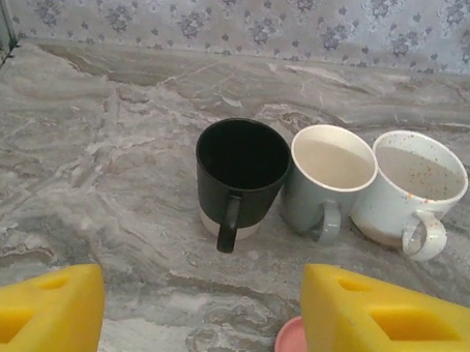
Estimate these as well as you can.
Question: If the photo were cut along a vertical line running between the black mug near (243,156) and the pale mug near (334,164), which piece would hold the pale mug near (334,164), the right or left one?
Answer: Right.

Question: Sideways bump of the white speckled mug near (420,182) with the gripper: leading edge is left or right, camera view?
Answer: Right.

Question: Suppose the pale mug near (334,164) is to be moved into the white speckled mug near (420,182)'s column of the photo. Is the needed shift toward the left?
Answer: No.

